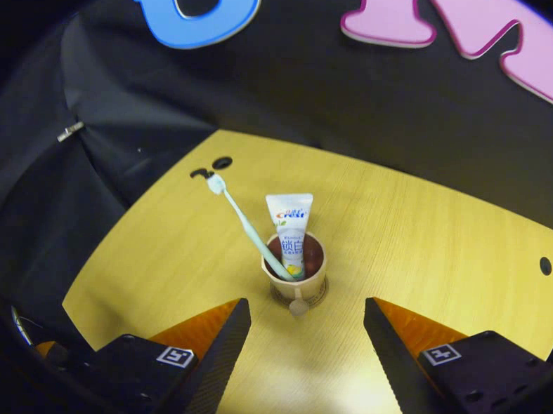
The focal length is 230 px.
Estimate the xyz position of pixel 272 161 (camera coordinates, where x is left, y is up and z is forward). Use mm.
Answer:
(12, 126, 547)

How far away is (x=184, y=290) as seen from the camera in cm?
35.3

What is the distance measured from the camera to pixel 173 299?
34.2 cm

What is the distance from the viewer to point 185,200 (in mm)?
500

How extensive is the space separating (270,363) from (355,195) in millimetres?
385

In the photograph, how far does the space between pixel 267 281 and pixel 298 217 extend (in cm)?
17.1

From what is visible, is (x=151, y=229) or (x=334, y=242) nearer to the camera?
(x=334, y=242)

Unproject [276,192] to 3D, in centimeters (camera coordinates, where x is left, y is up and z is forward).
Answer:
(0.0, 3.4, 47.7)

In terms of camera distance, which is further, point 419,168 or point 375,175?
point 375,175

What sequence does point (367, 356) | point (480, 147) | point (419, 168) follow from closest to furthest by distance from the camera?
point (367, 356)
point (480, 147)
point (419, 168)

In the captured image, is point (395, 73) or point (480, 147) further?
point (480, 147)

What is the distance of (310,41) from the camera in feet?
0.802

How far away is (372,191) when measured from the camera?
44.1cm

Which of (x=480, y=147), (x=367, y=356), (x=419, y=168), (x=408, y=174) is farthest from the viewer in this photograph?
(x=408, y=174)

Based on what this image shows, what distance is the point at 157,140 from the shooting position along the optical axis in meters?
0.654

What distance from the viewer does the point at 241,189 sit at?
0.498 meters

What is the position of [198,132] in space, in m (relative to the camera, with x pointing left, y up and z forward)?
(0.254, 0.263, 0.656)

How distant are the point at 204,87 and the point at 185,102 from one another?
115 millimetres

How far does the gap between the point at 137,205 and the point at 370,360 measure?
2.079 feet

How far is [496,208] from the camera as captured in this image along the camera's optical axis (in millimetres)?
347

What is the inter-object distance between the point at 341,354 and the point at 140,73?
835 mm

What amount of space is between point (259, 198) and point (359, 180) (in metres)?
0.220

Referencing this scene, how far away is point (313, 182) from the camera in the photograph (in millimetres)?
481
